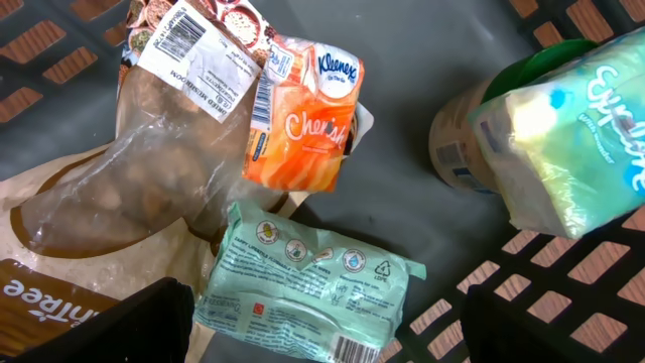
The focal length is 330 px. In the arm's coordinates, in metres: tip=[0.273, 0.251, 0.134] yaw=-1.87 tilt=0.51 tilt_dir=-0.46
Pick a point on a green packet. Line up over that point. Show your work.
Green packet: at (303, 287)
Where the gripper would land: (307, 250)
Offset right in the image ≈ -0.002 m
Offset up in the image ≈ -0.020 m
Image right, in the arm's axes = (cos(yaw), sin(yaw)) = (cos(-1.87), sin(-1.87)) = (-0.295, -0.956)
Image up, in the arm's axes = (-sin(yaw), cos(yaw)) = (0.956, -0.295)
Move = offset right × image right + offset up × image up = -0.002 × (-0.295, -0.956) + (-0.020) × (0.956, -0.295) = (-0.019, 0.008) m
Goal = tip + move = (0.273, 0.251) + (-0.019, 0.008) = (0.254, 0.259) m
Distance to move = √((-0.019)² + 0.008²) = 0.021 m
Lined up before moving (within 0.02 m)? 0.021 ≥ 0.02, so no
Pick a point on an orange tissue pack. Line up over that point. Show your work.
Orange tissue pack: at (303, 121)
Where the gripper would land: (307, 250)
Offset right in the image ≈ -0.004 m
Offset up in the image ≈ 0.066 m
Image right, in the arm's axes = (cos(yaw), sin(yaw)) = (cos(-1.87), sin(-1.87)) = (-0.295, -0.956)
Image up, in the arm's axes = (-sin(yaw), cos(yaw)) = (0.956, -0.295)
Move = offset right × image right + offset up × image up = -0.004 × (-0.295, -0.956) + 0.066 × (0.956, -0.295) = (0.064, -0.016) m
Goal = tip + move = (0.273, 0.251) + (0.064, -0.016) = (0.337, 0.235) m
Distance to move = √(0.064² + (-0.016)²) = 0.066 m
Lined up before moving (within 0.02 m)? 0.066 ≥ 0.02, so no
